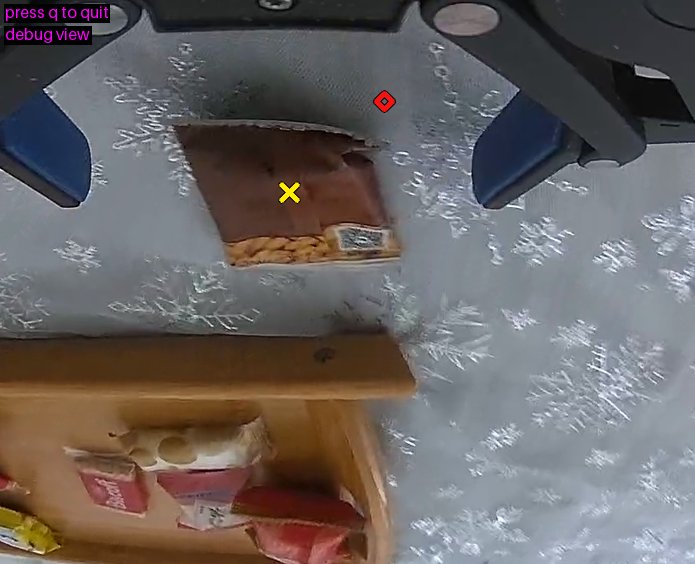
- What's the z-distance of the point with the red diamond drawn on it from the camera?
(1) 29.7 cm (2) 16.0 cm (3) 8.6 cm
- 2
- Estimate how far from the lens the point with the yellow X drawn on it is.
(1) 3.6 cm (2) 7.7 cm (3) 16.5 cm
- 3
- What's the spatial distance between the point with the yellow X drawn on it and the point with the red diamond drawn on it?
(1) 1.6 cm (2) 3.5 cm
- 2
